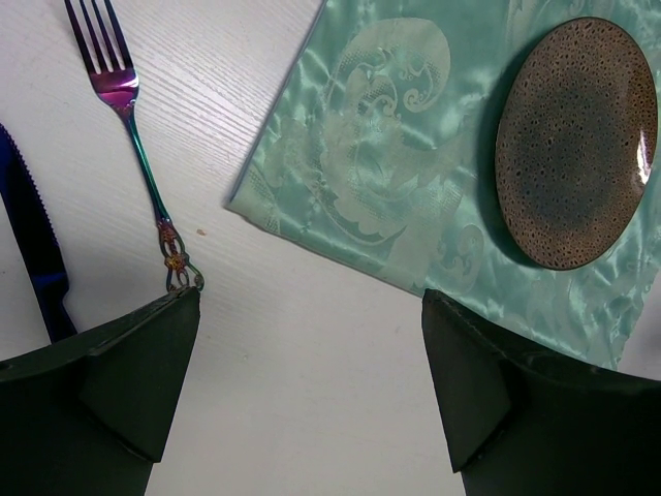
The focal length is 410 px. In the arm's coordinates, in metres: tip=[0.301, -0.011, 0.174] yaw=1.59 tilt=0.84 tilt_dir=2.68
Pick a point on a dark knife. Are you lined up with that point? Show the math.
Dark knife: at (31, 224)
Going straight down, the gripper lands at: (215, 242)
Offset right in the image ≈ -0.109 m
Offset up in the image ≈ 0.018 m
Image right, in the arm's axes = (cos(yaw), sin(yaw)) = (cos(1.59), sin(1.59)) = (-0.019, 1.000)
Image up, in the arm's axes = (-sin(yaw), cos(yaw)) = (-1.000, -0.019)
Move = offset right × image right + offset up × image up = -0.109 × (-0.019, 1.000) + 0.018 × (-1.000, -0.019) = (-0.016, -0.109) m
Goal = tip + move = (0.301, -0.011) + (-0.016, -0.109) = (0.285, -0.120) m
Length of the move = √((-0.016)² + (-0.109)²) = 0.110 m
Lined up (within 0.02 m)? 0.110 ≥ 0.02, so no
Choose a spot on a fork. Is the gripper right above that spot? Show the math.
Fork: at (116, 83)
Going straight down, the gripper lands at: (215, 242)
Offset right in the image ≈ -0.057 m
Offset up in the image ≈ 0.102 m
Image right, in the arm's axes = (cos(yaw), sin(yaw)) = (cos(1.59), sin(1.59)) = (-0.019, 1.000)
Image up, in the arm's axes = (-sin(yaw), cos(yaw)) = (-1.000, -0.019)
Move = offset right × image right + offset up × image up = -0.057 × (-0.019, 1.000) + 0.102 × (-1.000, -0.019) = (-0.101, -0.059) m
Goal = tip + move = (0.301, -0.011) + (-0.101, -0.059) = (0.200, -0.070) m
Length of the move = √((-0.101)² + (-0.059)²) = 0.117 m
Lined up (within 0.02 m)? 0.117 ≥ 0.02, so no
